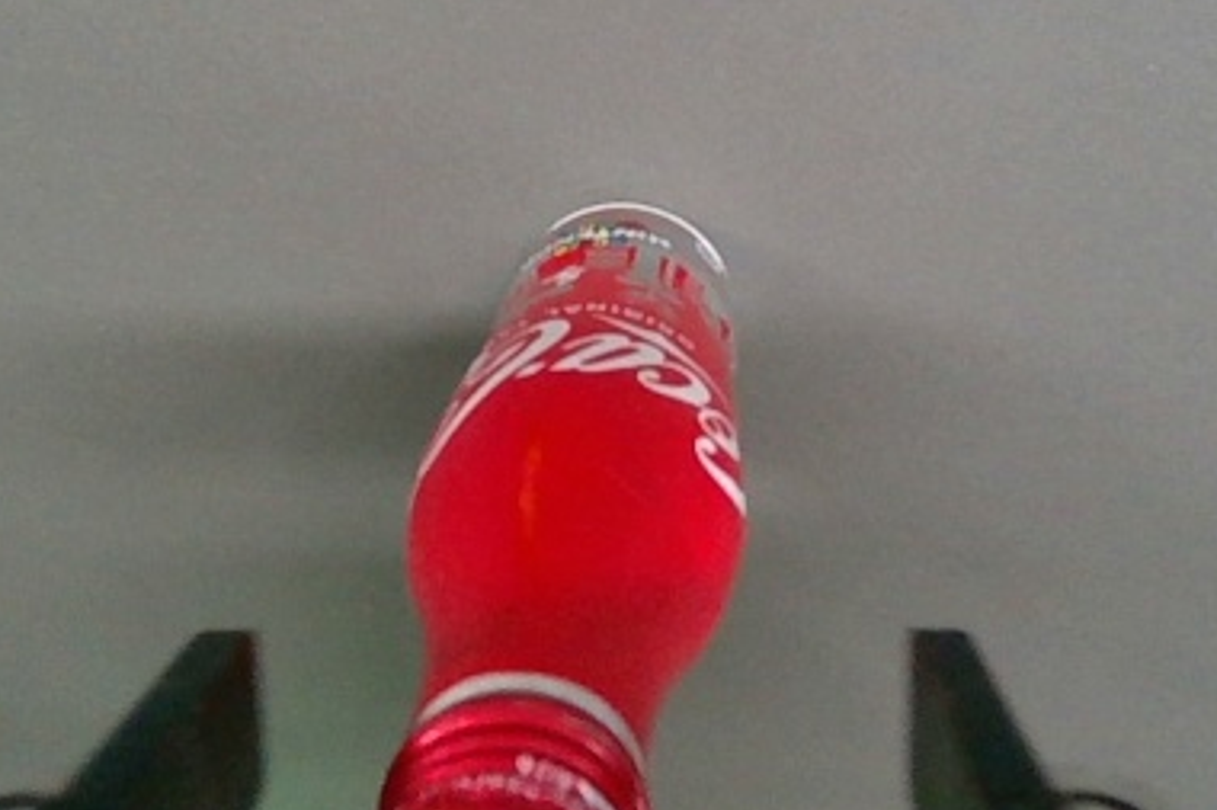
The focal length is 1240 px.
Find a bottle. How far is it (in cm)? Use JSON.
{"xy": [578, 510], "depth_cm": 14.9}
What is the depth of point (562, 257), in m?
0.237
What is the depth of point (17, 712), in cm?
32.6
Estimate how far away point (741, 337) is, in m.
0.296
